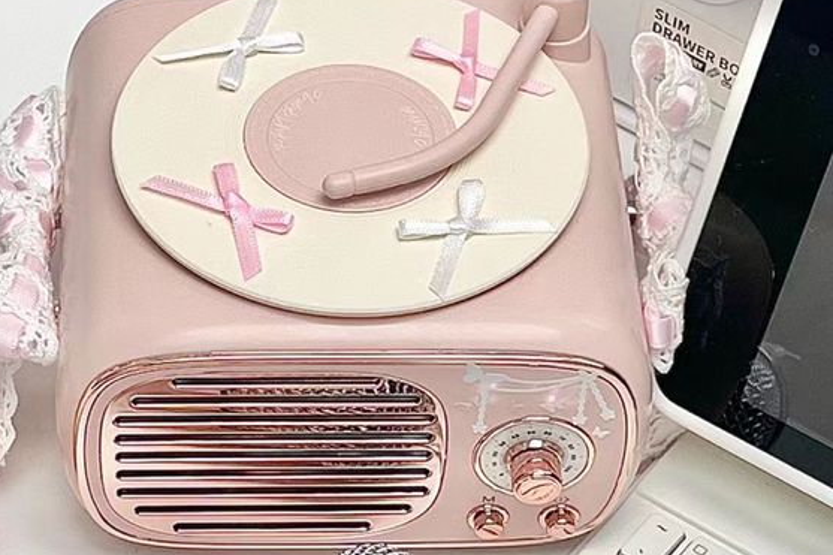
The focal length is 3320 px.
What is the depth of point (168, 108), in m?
0.787
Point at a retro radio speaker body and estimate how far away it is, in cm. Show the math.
Position in the image: (346, 268)
Endpoints: (68, 165), (646, 376)
Span in the image = sqrt((646 - 68)^2 + (376 - 165)^2) = 615 px
Actual span ≈ 14.2 cm
Depth = focal length * actual span / span in the image = 3320 * 14.2 / 615 = 76.7 cm
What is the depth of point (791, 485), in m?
0.773
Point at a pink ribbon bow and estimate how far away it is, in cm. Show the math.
Position in the image: (231, 210)
Endpoints: (157, 174), (287, 234)
Span in the image = sqrt((287 - 157)^2 + (234 - 174)^2) = 143 px
Actual span ≈ 3.3 cm
Depth = focal length * actual span / span in the image = 3320 * 3.3 / 143 = 76.6 cm
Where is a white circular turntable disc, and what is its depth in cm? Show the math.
Position in the image: (344, 129)
Endpoints: (115, 133), (586, 169)
Span in the image = sqrt((586 - 115)^2 + (169 - 133)^2) = 472 px
Actual span ≈ 11.1 cm
Depth = focal length * actual span / span in the image = 3320 * 11.1 / 472 = 78.1 cm
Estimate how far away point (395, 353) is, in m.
0.743
